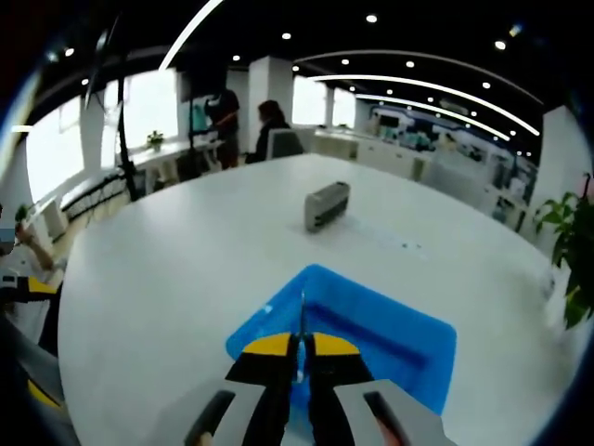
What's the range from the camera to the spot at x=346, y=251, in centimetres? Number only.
30.9

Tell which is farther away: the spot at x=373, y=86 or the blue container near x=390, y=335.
spot at x=373, y=86

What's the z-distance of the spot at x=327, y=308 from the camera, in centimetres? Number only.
20.5

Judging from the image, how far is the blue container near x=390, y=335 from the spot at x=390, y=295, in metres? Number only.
0.073

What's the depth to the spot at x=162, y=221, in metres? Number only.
0.364

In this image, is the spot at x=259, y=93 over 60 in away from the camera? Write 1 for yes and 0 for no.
1

